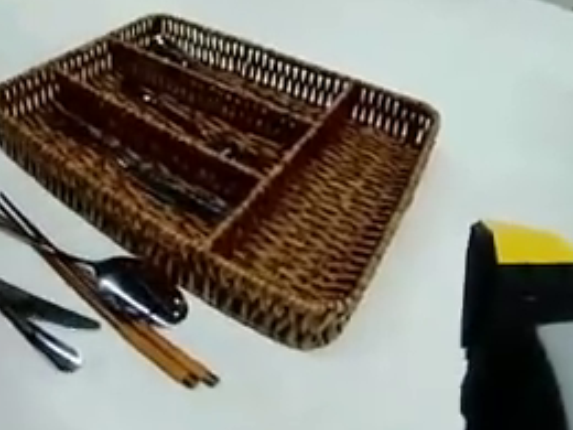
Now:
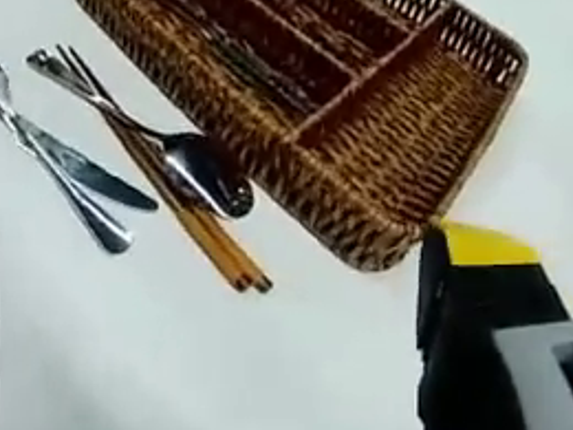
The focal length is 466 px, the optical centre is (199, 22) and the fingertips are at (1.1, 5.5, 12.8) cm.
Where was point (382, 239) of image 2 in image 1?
[308, 320]
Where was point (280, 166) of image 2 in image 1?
[203, 272]
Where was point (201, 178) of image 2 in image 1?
[135, 294]
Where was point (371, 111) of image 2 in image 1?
[289, 203]
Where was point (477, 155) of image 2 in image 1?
[394, 223]
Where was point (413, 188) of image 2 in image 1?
[342, 265]
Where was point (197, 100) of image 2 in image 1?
[119, 225]
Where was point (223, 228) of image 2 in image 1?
[163, 335]
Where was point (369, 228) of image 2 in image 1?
[294, 313]
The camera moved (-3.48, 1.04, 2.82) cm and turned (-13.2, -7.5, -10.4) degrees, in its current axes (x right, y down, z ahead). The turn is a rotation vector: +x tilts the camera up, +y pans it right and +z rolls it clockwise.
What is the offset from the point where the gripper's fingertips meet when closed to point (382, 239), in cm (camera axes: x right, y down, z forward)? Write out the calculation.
Match in image 1: (308, 320)
Lens distortion: too large to triangulate
Depth ~ 23.2 cm
Right of the camera ~ 10.5 cm
Down from the camera ~ 12.4 cm
From the fingertips = (right, down, depth) - fingertips = (10.5, 12.4, 23.2) - (1.1, 5.5, 12.8) = (9.4, 6.9, 10.4) cm
Would the fingertips close on that exact spot? no
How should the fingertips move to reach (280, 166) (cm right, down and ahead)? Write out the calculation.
Match in image 1: (203, 272)
Lens distortion: too large to triangulate
Depth ~ 28.0 cm
Right of the camera ~ 5.1 cm
Down from the camera ~ 9.0 cm
From the fingertips = (right, down, depth) - fingertips = (5.1, 9.0, 28.0) - (1.1, 5.5, 12.8) = (4.0, 3.5, 15.2) cm
Would the fingertips close on that exact spot? no
